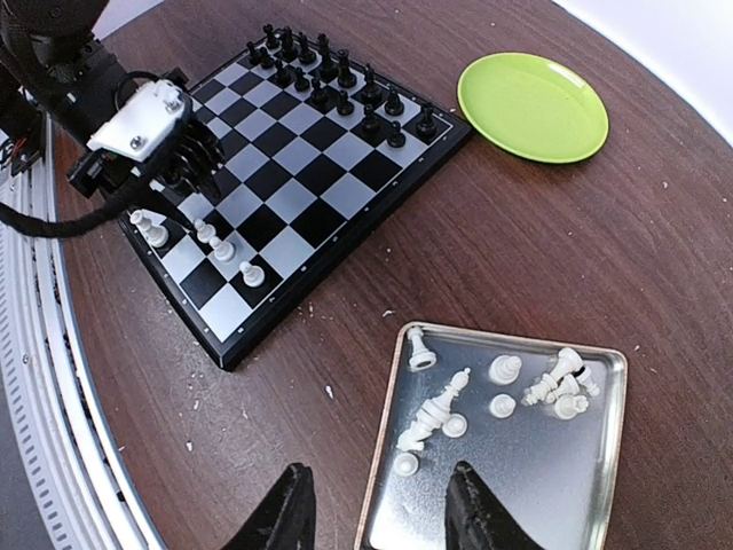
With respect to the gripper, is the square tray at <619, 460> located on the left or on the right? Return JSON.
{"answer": "right"}
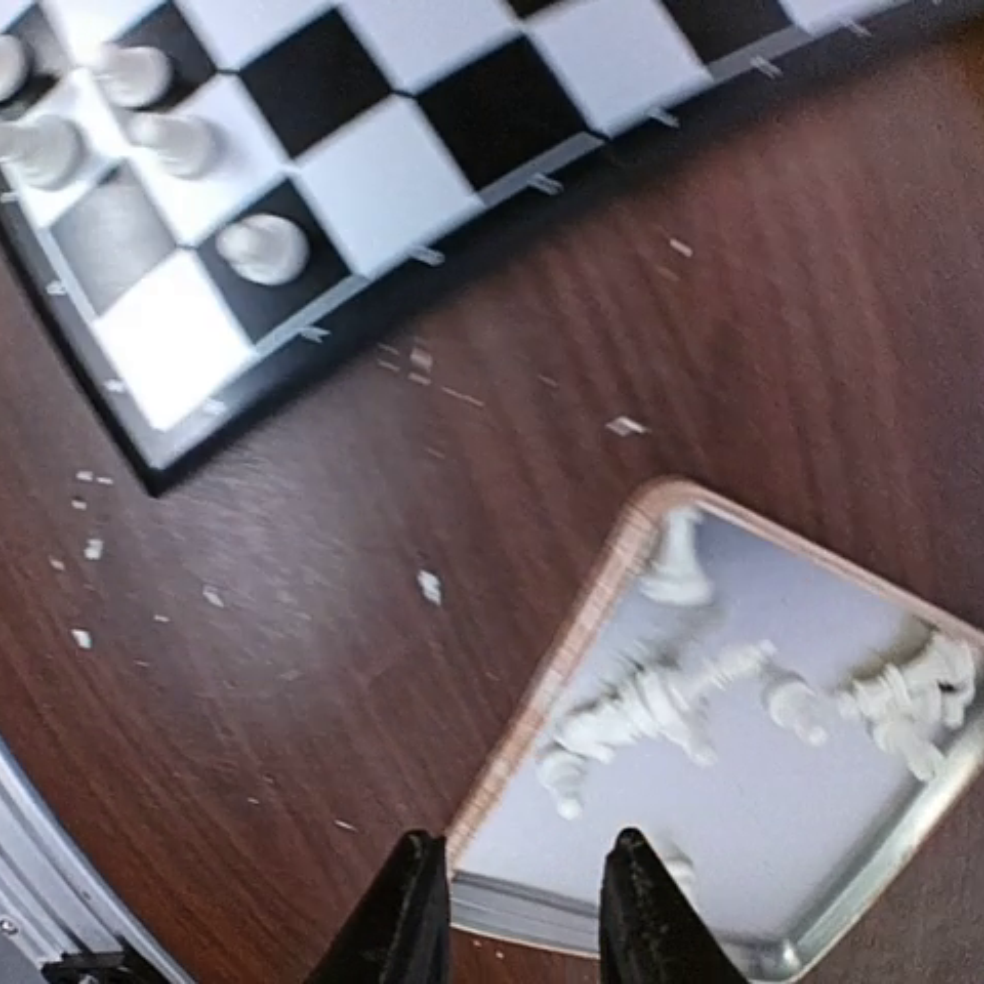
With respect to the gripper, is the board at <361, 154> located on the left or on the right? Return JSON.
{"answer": "left"}
